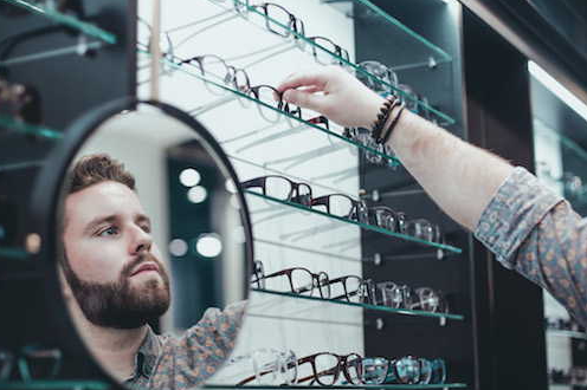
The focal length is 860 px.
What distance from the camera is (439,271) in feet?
10.2

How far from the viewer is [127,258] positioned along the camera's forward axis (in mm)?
1914

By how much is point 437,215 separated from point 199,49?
1111 mm

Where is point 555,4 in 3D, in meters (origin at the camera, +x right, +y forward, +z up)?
(1.24, 4.05, 0.90)

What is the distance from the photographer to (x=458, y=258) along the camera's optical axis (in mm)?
3090

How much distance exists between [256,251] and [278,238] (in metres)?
0.13

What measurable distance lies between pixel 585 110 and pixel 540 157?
1.64ft

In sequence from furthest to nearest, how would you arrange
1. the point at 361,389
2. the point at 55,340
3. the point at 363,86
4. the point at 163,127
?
the point at 361,389
the point at 363,86
the point at 163,127
the point at 55,340

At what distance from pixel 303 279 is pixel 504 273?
105cm

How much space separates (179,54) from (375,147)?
812 mm

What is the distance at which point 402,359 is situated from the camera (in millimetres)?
2832

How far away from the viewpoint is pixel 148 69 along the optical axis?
1.95 m

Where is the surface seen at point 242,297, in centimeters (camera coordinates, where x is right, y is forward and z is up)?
(-12, 206, -25)

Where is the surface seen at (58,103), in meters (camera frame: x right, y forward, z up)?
(-0.45, 1.65, 0.18)

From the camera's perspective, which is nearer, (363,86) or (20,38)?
(20,38)

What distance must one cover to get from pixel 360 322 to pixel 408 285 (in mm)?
223

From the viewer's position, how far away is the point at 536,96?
4.00 meters

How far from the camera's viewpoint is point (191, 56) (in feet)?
8.06

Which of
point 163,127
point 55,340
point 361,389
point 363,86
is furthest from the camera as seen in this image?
point 361,389

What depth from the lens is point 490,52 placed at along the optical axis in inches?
137

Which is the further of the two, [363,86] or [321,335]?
[321,335]

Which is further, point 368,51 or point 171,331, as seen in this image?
point 368,51

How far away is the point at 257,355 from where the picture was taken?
2327 mm
